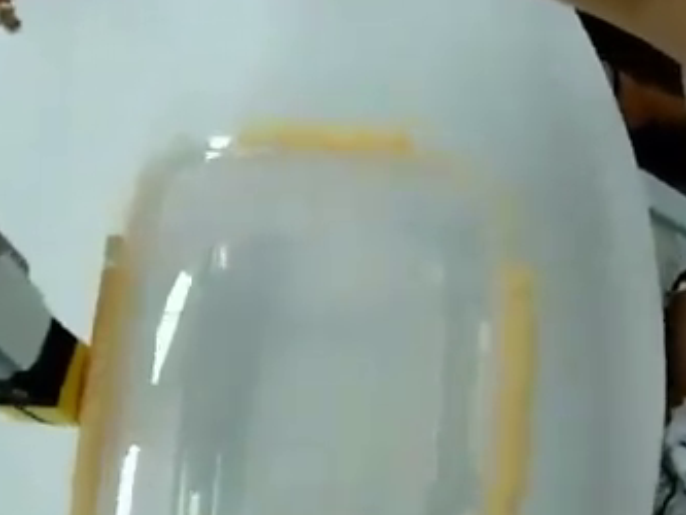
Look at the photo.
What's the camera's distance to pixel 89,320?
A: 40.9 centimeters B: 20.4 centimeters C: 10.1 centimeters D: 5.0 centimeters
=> B
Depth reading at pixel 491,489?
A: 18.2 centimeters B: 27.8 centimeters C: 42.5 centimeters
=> A
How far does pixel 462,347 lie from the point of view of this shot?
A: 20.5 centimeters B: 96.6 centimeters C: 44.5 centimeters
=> A
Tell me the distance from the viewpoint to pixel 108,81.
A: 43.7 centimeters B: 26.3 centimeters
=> B
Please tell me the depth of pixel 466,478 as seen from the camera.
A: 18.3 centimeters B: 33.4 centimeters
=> A
